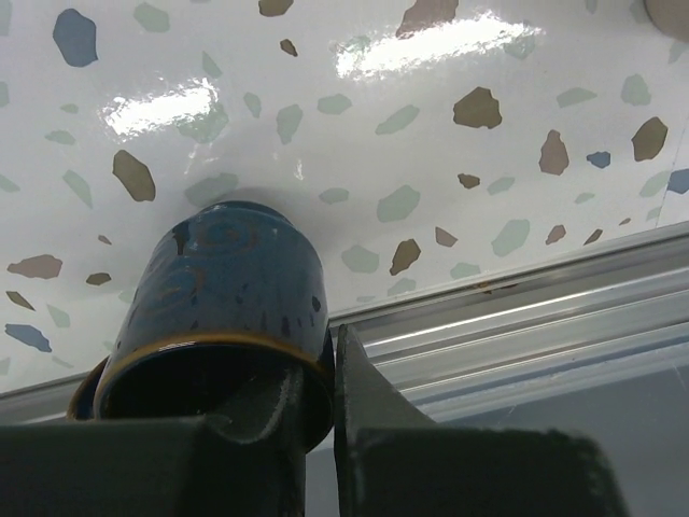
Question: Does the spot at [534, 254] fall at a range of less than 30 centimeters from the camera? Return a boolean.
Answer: true

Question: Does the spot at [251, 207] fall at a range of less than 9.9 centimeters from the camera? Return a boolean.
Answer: false

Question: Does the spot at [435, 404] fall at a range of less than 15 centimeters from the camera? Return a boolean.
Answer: false

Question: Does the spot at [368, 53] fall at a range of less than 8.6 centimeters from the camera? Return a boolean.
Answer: false

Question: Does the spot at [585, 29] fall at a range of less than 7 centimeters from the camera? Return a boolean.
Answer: false

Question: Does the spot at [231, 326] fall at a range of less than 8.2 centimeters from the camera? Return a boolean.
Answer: false

